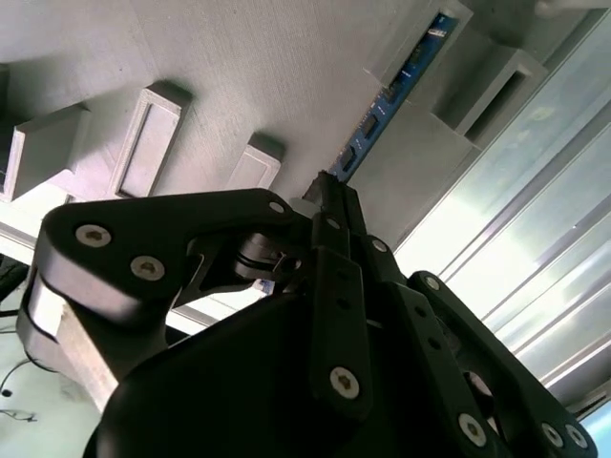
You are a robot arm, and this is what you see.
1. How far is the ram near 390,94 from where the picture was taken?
14 cm
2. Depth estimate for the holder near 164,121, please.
16 cm
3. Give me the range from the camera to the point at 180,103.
16 cm
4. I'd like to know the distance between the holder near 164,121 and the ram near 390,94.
9 cm
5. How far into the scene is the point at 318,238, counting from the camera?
11 cm
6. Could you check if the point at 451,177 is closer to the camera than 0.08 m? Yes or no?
No
